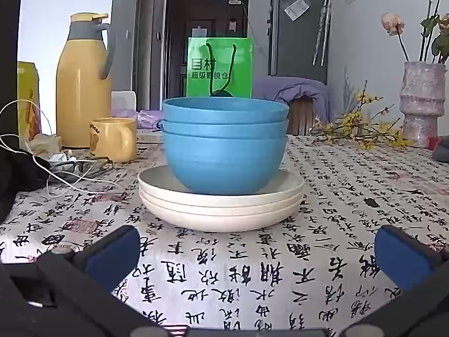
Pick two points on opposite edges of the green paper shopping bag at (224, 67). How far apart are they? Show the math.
True size ≈ 16.6 cm
Edge pixels: (187, 66), (252, 68)
Size in the image = √((252 - 187)² + (68 - 66)²) = 65 px
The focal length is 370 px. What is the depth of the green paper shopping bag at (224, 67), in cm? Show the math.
Distance = focal length × true size / size in the image = 370 × 16.6 / 65 = 94.5 cm
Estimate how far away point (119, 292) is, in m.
0.30
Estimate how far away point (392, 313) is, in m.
0.07
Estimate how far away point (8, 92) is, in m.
0.51
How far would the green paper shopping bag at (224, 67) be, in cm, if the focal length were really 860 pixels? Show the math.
Distance = focal length × true size / size in the image = 860 × 16.6 / 65 = 219.6 cm
